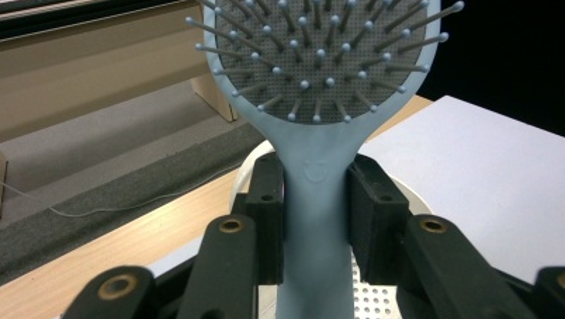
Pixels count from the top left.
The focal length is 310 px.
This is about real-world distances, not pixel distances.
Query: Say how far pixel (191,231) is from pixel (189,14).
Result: approx. 52.6 inches
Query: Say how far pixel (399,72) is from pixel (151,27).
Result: approx. 60.1 inches
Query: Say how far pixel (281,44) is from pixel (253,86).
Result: approx. 0.5 inches
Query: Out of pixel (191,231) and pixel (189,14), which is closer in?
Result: pixel (191,231)
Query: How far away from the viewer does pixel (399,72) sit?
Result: approx. 3.3 inches
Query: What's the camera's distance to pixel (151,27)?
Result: approx. 53.4 inches
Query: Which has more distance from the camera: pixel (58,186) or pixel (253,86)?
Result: pixel (58,186)
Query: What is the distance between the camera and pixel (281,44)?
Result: approx. 3.2 inches
